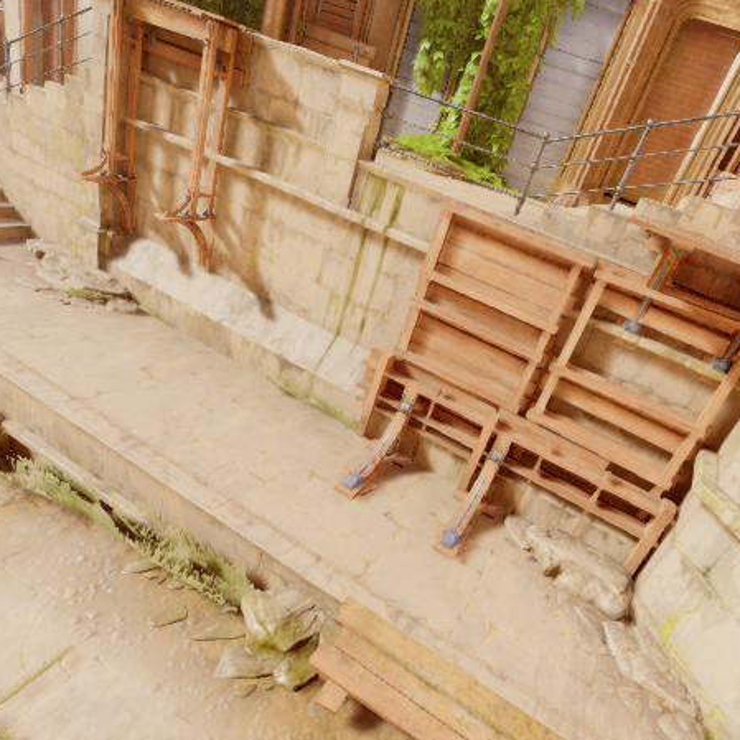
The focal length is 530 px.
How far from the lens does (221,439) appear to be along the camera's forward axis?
274 inches

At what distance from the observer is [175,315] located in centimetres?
916

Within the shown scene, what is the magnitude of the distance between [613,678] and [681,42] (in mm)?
11034

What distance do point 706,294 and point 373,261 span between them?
4218 millimetres

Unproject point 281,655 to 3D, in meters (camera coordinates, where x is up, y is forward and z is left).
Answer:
(-2.76, 5.11, 0.84)

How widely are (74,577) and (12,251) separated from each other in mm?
6939

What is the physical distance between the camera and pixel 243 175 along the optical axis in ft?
27.0

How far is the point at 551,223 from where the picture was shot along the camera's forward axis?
20.5ft

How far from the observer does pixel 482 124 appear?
11.1 metres

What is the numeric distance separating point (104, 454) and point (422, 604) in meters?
4.08

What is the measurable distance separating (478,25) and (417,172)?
12.7ft

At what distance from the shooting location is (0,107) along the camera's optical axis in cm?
1027

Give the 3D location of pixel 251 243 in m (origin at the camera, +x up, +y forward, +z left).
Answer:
(1.97, 8.50, 1.82)

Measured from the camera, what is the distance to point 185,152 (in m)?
8.63

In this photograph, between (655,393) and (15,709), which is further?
(655,393)

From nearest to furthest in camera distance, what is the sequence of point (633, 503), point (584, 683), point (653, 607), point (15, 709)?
point (15, 709), point (584, 683), point (653, 607), point (633, 503)

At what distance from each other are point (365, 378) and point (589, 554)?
3856mm

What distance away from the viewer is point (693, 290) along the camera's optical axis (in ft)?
18.6

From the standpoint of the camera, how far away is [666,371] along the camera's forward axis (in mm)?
6006

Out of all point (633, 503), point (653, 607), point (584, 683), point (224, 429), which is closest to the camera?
point (584, 683)

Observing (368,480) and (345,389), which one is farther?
(345,389)

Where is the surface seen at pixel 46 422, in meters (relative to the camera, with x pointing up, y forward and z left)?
(-0.67, 6.88, 3.96)
